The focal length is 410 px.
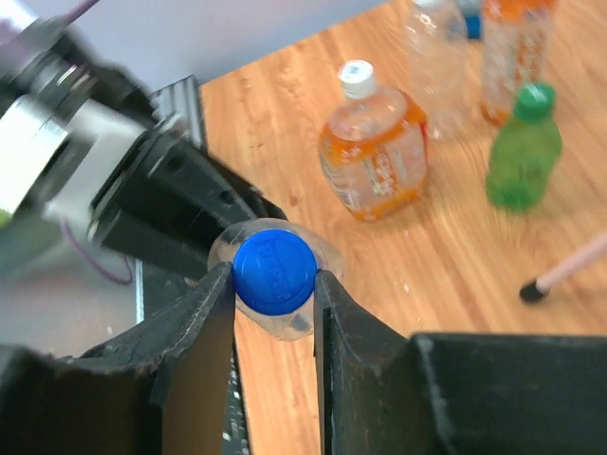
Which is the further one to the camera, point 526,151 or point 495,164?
point 495,164

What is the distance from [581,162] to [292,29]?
1.726 feet

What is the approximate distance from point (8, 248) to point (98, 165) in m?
0.666

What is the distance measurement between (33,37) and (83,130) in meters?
0.087

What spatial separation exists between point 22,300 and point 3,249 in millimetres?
144

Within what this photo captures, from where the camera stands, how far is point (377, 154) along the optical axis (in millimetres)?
419

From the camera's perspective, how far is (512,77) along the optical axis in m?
0.459

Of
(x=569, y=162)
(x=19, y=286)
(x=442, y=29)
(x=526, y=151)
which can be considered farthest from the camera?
(x=19, y=286)

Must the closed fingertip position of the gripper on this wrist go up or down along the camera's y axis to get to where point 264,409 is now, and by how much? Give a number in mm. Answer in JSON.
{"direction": "down", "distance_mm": 33}

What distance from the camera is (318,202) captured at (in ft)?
1.821

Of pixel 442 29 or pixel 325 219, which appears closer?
pixel 442 29

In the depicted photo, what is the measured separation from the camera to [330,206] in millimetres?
545

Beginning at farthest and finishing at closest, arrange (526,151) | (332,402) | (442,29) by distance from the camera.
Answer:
(442,29), (526,151), (332,402)

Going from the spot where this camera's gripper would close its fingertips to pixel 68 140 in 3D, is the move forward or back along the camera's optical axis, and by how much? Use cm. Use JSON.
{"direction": "forward", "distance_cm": 2.2}

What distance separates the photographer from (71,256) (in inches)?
25.43

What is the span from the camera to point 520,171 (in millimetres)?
397

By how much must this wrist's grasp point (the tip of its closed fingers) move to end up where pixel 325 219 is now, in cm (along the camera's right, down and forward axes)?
(4.0, -2.8, 38.8)

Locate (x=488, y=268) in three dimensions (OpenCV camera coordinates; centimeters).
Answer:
(20.0, 4.5, 44.5)

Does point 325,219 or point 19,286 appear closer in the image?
point 325,219

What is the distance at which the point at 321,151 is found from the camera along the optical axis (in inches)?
17.10

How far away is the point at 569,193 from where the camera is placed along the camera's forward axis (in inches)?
18.06

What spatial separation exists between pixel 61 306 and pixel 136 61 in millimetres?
449

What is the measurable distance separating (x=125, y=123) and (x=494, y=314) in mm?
385

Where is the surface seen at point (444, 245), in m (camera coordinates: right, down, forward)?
(0.161, 0.021, 0.472)

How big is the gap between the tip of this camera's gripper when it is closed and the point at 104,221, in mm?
103

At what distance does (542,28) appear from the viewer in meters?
0.404

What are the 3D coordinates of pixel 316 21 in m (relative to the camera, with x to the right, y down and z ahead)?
(0.023, -0.379, 0.743)
